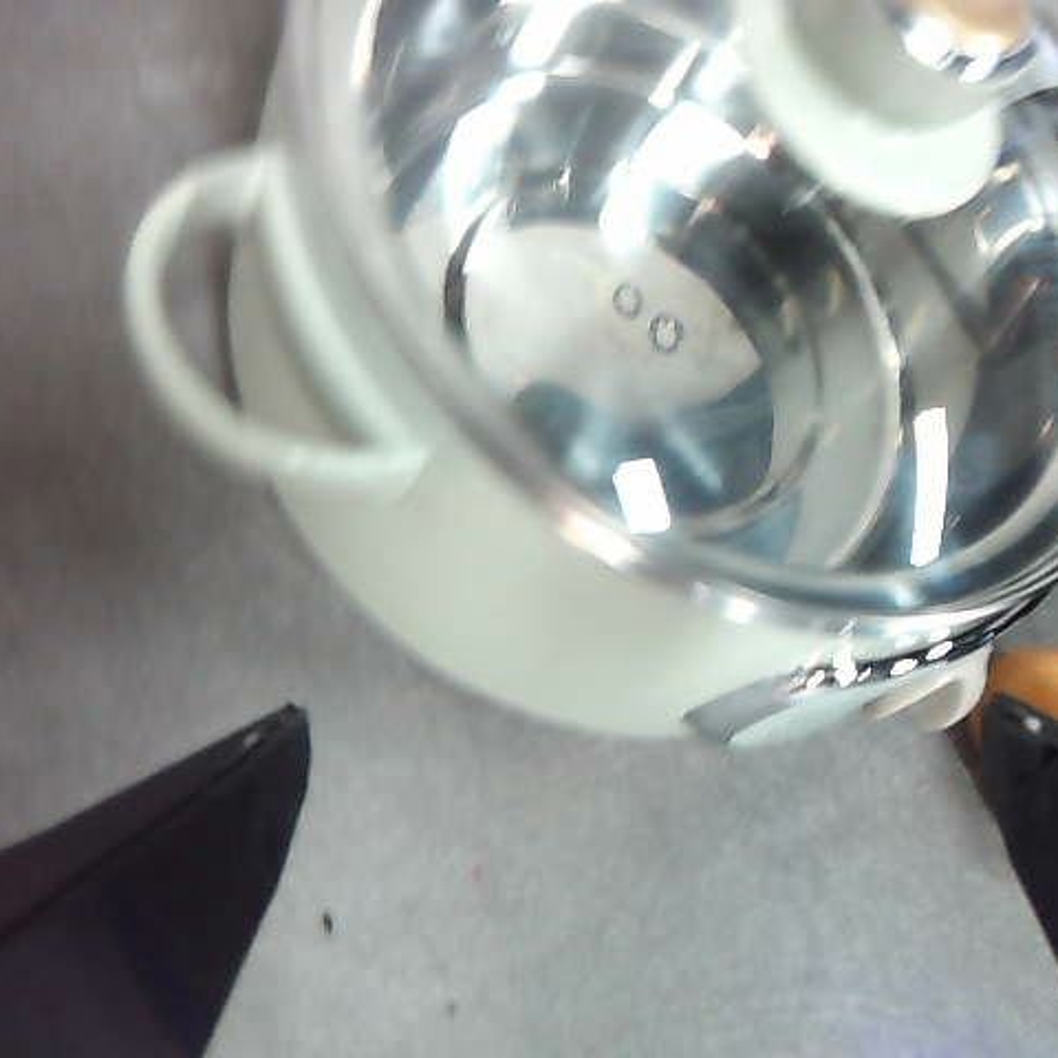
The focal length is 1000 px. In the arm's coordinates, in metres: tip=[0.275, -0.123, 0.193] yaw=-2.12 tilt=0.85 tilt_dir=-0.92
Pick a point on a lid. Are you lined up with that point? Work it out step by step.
Lid: pixel (765, 285)
Where the gripper would land, going straight down: (404, 866)
Gap right in the image ≈ 0.107 m
Gap up in the image ≈ 0.208 m
Image right, in the arm's axes = (cos(yaw), sin(yaw)) = (cos(-2.12), sin(-2.12)) = (-0.522, -0.853)
Image up, in the arm's axes = (-sin(yaw), cos(yaw)) = (0.853, -0.522)
Move = gap right × image right + gap up × image up = 0.107 × (-0.522, -0.853) + 0.208 × (0.853, -0.522) = (0.122, -0.200) m
Target = tip + move = (0.275, -0.123) + (0.122, -0.200) = (0.397, -0.323) m
Distance to move = √(0.122² + (-0.200)²) = 0.234 m
Lined up (within 0.02 m)? 0.234 ≥ 0.02, so no
